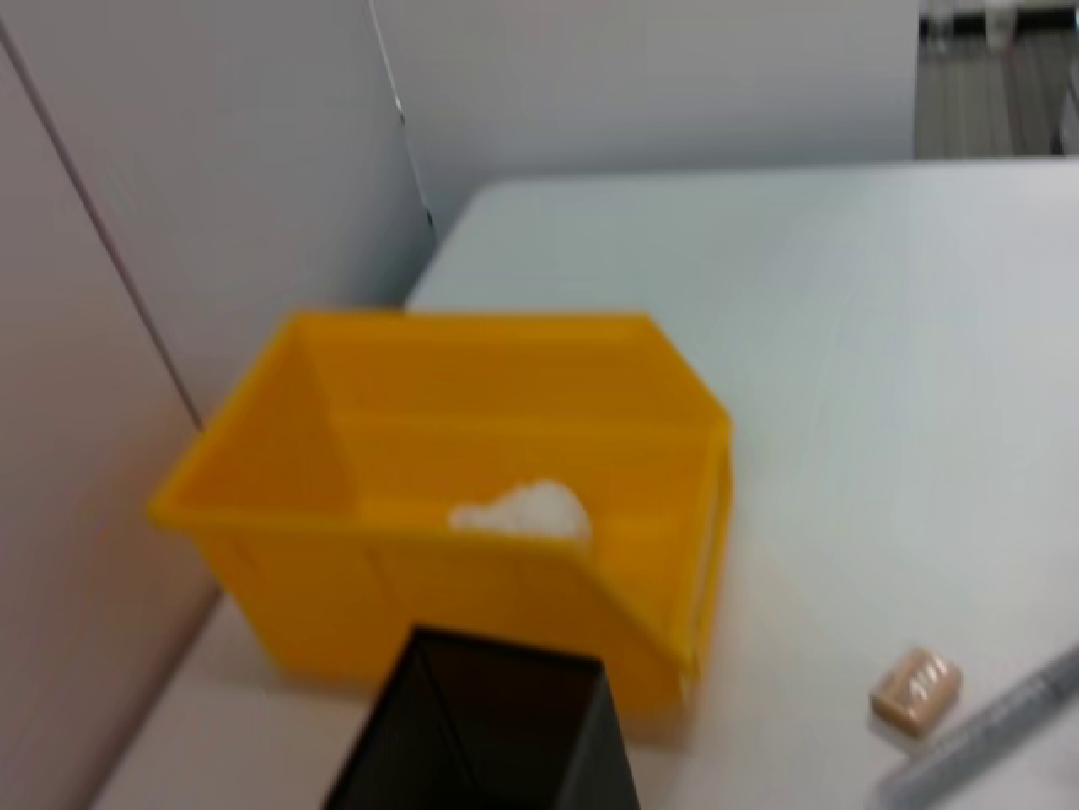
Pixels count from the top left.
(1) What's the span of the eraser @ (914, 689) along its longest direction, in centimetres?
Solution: Around 3.5 cm
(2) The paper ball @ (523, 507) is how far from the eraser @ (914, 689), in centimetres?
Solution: Around 18.2 cm
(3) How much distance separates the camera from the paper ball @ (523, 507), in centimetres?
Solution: Around 47.9 cm
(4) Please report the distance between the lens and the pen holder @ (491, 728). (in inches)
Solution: Around 14.7 in
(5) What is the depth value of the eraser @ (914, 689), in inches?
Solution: Around 16.1 in
